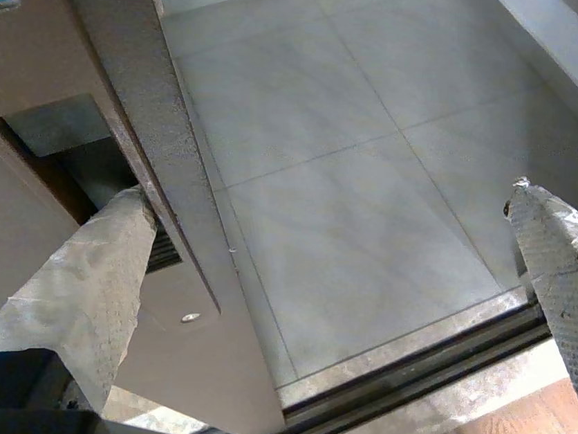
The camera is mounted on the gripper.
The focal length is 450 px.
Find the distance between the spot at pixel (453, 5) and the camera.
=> 1.64 m from the camera.
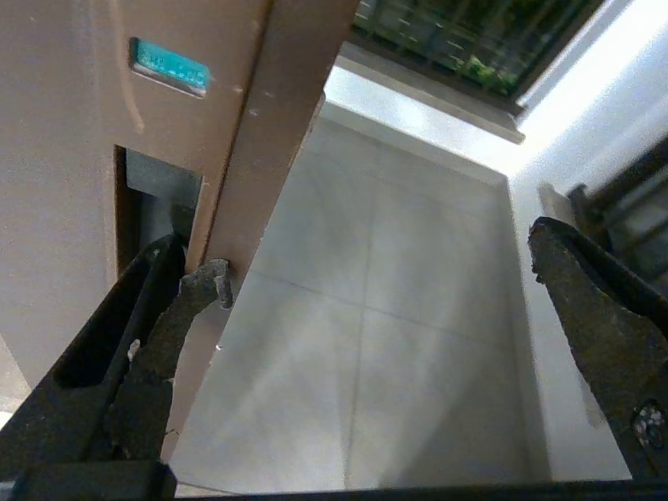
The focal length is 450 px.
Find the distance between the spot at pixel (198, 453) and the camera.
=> 1.00 m from the camera.
